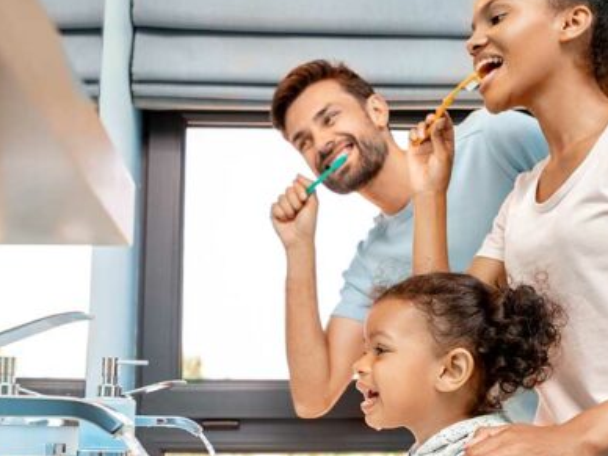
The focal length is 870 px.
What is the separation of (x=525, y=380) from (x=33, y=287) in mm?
720

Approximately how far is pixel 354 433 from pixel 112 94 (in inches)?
40.6

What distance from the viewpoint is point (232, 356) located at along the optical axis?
240cm

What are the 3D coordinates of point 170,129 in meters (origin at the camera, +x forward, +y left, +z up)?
(2.41, 0.37, 0.27)

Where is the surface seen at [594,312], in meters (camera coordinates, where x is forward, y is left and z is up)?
(1.02, -0.34, -0.10)

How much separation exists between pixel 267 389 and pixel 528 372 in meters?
1.23

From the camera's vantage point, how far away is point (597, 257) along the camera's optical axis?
1.02m

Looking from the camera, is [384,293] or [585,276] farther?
[384,293]

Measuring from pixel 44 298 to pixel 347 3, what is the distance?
1.26 metres

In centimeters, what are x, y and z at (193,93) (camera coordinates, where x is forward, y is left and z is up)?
(223, 28, 34)

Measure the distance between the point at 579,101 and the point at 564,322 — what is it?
31cm

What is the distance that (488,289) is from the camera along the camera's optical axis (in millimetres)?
1194

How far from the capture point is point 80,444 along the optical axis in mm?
1152

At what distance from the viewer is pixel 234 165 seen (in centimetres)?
252

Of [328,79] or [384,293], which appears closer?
[384,293]

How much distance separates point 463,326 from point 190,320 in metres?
1.39

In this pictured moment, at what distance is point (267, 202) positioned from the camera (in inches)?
100

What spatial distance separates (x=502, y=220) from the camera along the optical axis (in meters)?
1.28

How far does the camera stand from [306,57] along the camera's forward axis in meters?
2.25

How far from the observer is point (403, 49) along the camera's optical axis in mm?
2267

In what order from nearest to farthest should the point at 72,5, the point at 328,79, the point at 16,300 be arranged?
the point at 16,300, the point at 72,5, the point at 328,79

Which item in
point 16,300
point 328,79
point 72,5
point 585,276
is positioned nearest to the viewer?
point 585,276

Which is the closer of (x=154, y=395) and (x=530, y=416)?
(x=530, y=416)
